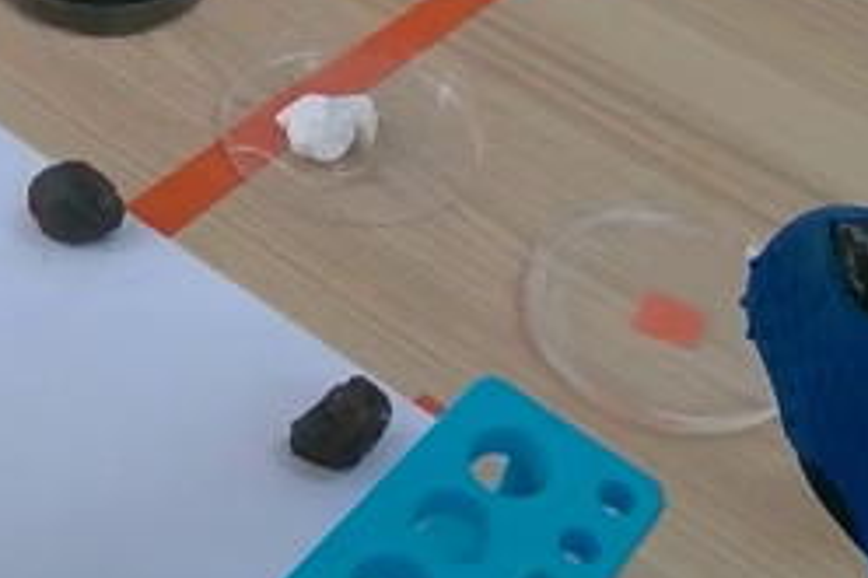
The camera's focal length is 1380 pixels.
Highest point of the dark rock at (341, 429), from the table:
2.1 cm
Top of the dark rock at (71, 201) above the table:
2.2 cm
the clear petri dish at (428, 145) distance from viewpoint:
48.9 cm
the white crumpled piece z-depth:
46.9 cm
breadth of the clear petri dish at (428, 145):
9.2 cm
